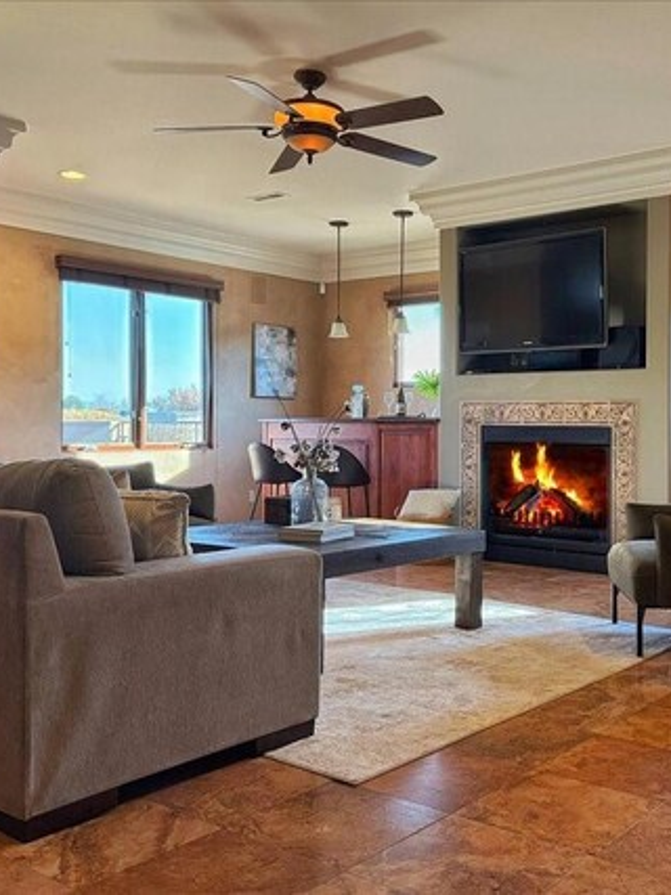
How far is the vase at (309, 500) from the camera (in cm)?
418.4
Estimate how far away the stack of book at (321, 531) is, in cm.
373.2
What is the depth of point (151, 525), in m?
2.713
